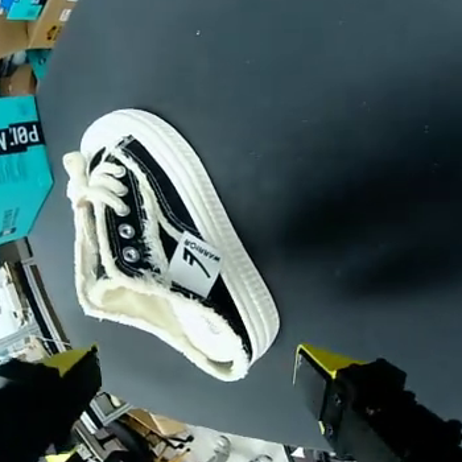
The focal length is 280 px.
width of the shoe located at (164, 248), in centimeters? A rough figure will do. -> About 14 cm.
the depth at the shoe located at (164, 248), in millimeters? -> About 189 mm.
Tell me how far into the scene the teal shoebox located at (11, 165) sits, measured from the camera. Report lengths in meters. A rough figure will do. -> About 0.40 m.
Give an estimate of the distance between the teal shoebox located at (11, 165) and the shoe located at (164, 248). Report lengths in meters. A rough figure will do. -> About 0.39 m.
